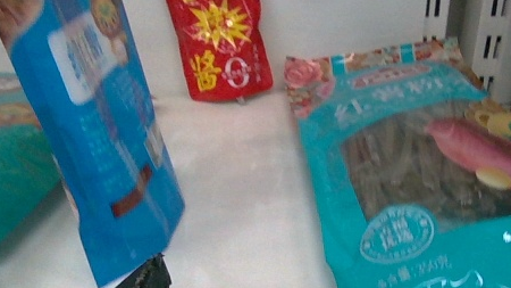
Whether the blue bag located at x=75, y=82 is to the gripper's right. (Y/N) N
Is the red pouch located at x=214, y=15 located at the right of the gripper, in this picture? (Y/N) N
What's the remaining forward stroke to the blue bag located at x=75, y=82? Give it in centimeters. 13.0 centimetres
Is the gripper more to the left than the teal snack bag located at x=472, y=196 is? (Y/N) Y
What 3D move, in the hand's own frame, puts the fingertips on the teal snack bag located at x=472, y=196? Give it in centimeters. right 8.4 centimetres, down 7.1 centimetres, forward 14.1 centimetres
